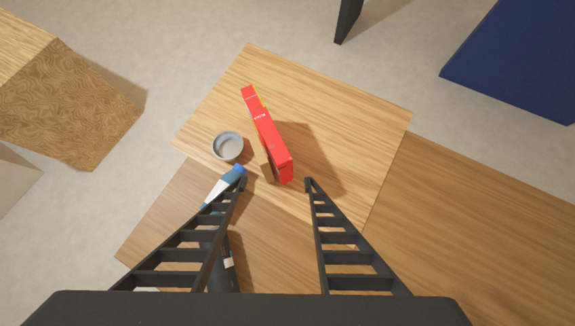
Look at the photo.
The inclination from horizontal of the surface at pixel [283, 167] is 90 degrees.
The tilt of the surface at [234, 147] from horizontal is 0 degrees.
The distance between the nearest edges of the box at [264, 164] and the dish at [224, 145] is 0.032 metres.
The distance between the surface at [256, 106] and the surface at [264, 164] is 0.104 metres.
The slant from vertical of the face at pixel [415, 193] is 90 degrees.
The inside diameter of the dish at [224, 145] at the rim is 0.062 metres.
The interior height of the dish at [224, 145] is 0.022 metres.
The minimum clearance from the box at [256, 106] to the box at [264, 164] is 0.006 metres.
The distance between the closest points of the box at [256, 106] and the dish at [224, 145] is 0.034 metres.
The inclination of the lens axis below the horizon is 71 degrees.
